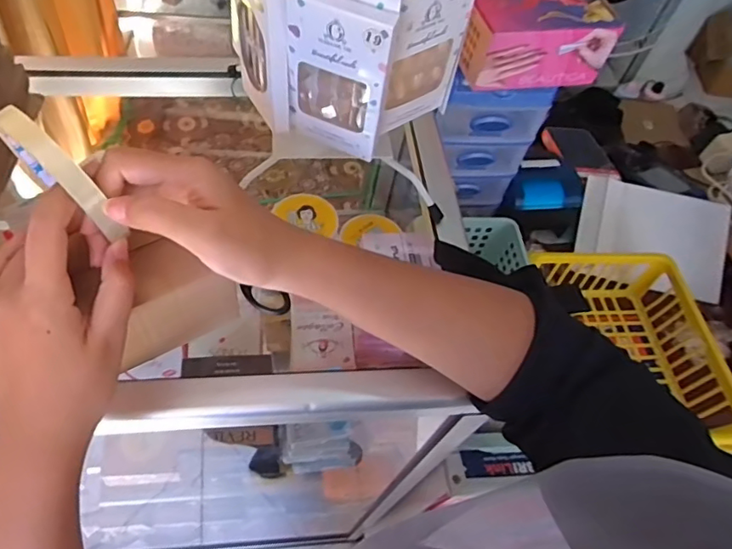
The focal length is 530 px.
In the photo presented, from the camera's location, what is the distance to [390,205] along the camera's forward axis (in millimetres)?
770

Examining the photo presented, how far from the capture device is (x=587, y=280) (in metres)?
0.77

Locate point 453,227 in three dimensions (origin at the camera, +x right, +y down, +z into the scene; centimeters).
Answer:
(7.7, -4.2, 48.6)

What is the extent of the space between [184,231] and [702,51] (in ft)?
8.33

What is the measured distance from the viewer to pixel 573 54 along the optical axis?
55.2cm

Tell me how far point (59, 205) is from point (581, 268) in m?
0.68

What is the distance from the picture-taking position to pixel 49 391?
26.8 centimetres

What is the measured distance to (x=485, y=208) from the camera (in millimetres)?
767

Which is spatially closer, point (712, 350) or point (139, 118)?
point (712, 350)

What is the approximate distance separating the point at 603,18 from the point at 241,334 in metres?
0.49

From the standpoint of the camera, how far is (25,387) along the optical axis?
0.27m

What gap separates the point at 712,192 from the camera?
867 mm

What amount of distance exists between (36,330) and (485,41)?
1.515 ft

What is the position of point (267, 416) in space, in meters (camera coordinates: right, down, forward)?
(-0.074, 0.106, 0.391)

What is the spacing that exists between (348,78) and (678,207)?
618 millimetres

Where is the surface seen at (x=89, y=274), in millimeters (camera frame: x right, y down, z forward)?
(-160, 0, 297)

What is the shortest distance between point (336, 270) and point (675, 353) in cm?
59.8

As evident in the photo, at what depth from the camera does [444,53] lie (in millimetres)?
382

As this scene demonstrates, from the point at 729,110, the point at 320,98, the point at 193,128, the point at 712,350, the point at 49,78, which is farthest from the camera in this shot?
the point at 729,110

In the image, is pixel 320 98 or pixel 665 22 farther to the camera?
pixel 665 22

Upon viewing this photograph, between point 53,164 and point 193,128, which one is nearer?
point 53,164

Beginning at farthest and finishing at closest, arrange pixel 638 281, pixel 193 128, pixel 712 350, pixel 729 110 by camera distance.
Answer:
pixel 729 110, pixel 193 128, pixel 638 281, pixel 712 350

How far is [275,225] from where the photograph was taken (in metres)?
0.31
